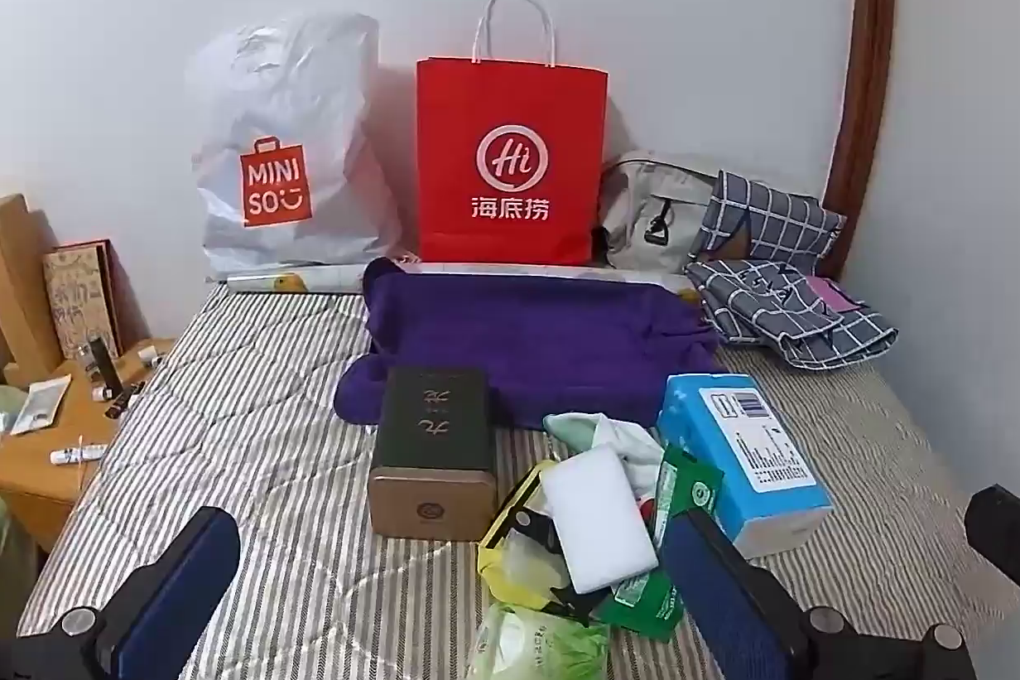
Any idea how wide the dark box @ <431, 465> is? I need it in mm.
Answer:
76 mm
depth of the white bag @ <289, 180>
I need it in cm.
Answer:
53.3 cm
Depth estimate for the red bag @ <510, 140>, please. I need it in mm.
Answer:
562 mm
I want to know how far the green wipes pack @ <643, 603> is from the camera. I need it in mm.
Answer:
274 mm
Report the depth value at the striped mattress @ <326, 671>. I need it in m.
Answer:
0.258 m
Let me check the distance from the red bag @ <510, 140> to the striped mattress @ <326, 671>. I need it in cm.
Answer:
56.1 cm
